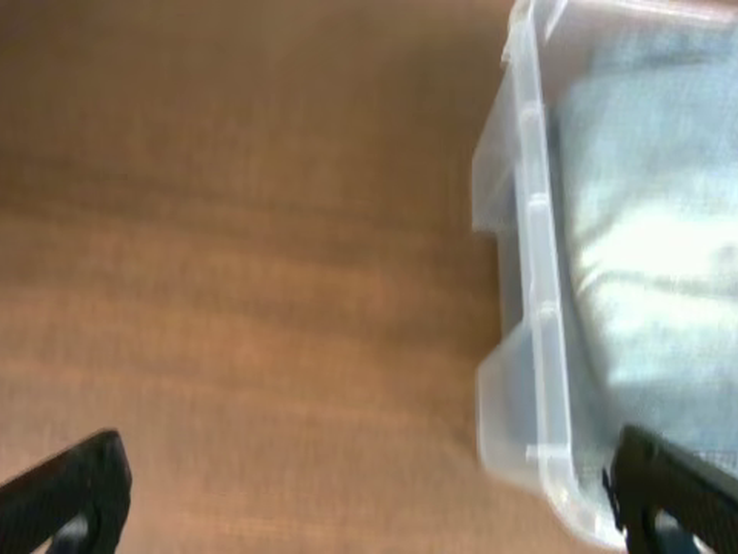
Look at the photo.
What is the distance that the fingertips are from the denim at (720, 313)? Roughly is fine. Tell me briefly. About 23 centimeters straight-line.
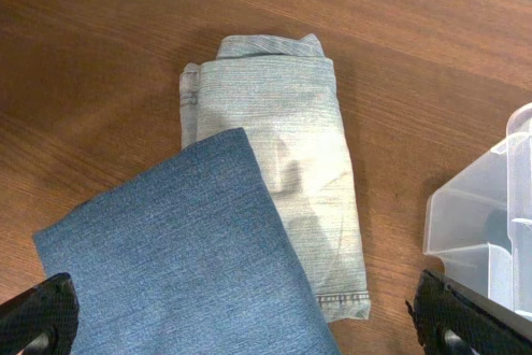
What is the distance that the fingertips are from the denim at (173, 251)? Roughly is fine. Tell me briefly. About 14 centimeters straight-line.
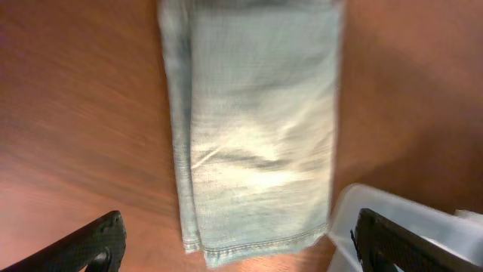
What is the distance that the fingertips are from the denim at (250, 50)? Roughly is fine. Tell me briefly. About 17 centimeters straight-line.
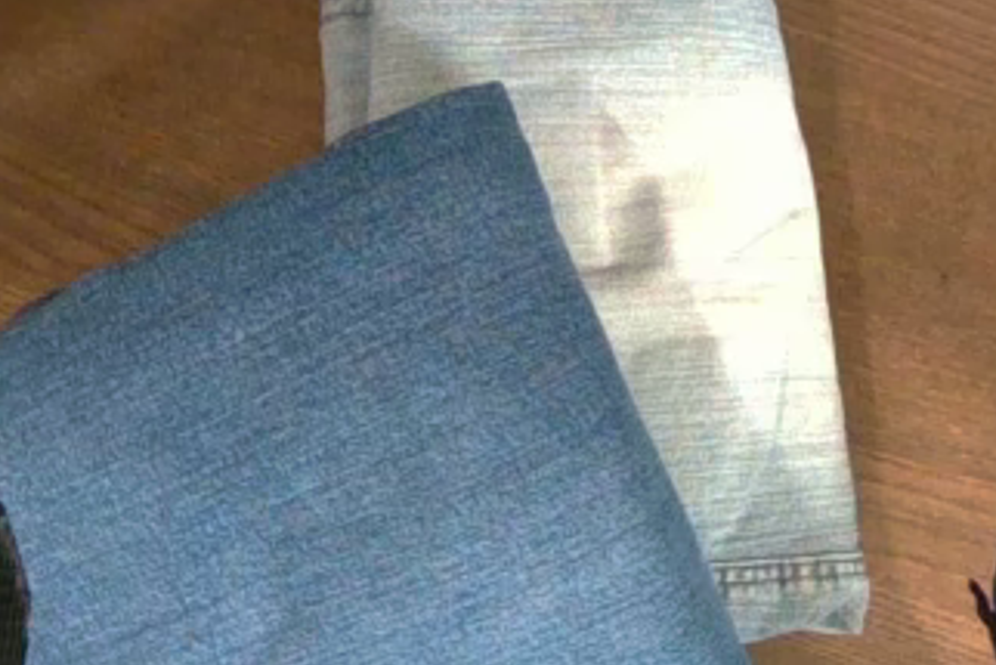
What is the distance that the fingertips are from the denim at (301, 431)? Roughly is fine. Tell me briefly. About 14 centimeters straight-line.
